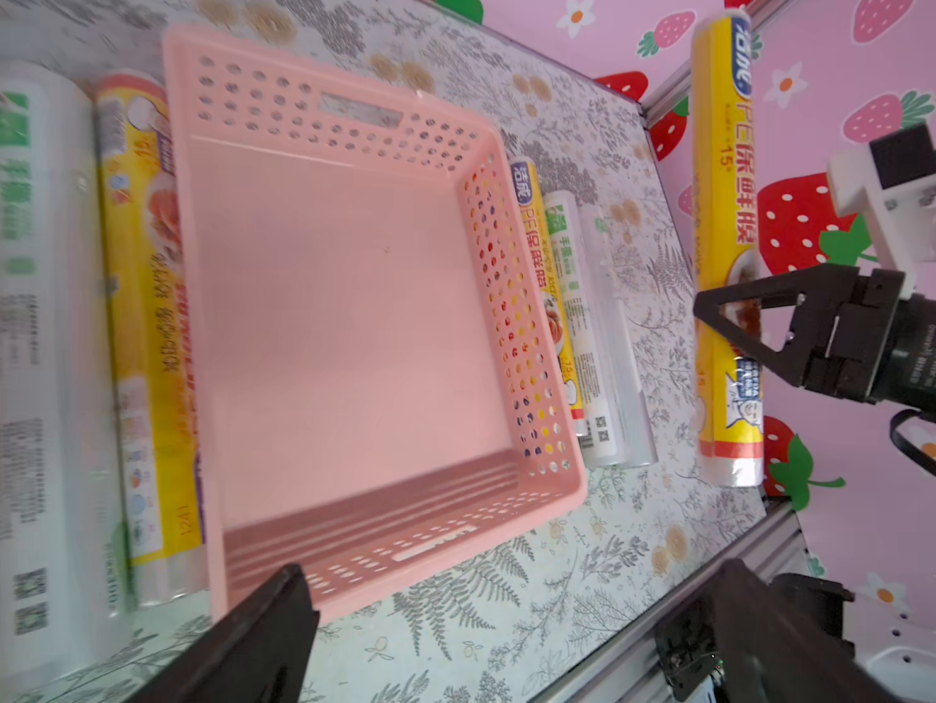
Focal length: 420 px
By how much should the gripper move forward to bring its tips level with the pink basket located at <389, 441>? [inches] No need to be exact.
8 inches
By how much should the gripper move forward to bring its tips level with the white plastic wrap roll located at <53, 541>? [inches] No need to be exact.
3 inches
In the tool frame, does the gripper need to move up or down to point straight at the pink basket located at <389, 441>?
down
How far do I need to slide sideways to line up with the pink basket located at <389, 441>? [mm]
left: 108 millimetres
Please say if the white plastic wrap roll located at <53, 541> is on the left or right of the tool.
left
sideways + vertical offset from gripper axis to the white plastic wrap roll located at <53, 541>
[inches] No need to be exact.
left: 9 inches and down: 3 inches
